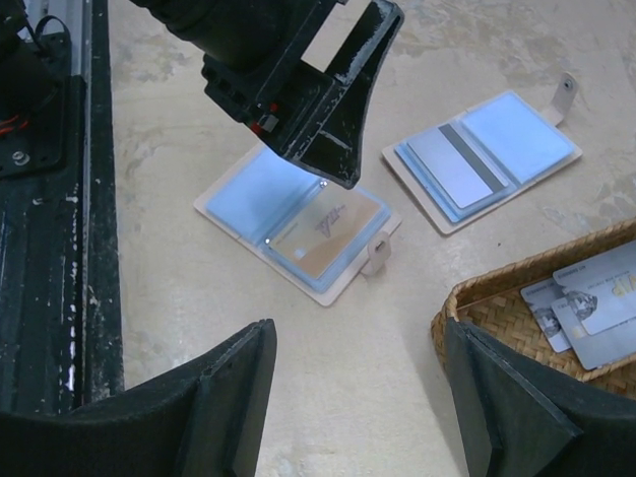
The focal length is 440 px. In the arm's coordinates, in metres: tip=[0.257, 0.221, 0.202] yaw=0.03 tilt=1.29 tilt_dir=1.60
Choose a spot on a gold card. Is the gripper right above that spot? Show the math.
Gold card: pixel (330, 222)
Going straight down, the gripper lands at: (367, 433)
Gap right in the image ≈ -0.029 m
Gap up in the image ≈ 0.167 m
Image right, in the arm's axes = (cos(yaw), sin(yaw)) = (cos(0.03), sin(0.03)) = (1.000, 0.030)
Image up, in the arm's axes = (-sin(yaw), cos(yaw)) = (-0.030, 1.000)
Move = gap right × image right + gap up × image up = -0.029 × (1.000, 0.030) + 0.167 × (-0.030, 1.000) = (-0.034, 0.166) m
New position = tip + move = (0.257, 0.221) + (-0.034, 0.166) = (0.223, 0.387) m
Distance to move = √((-0.034)² + 0.166²) = 0.169 m
Lined up (within 0.02 m)? 0.169 ≥ 0.02, so no
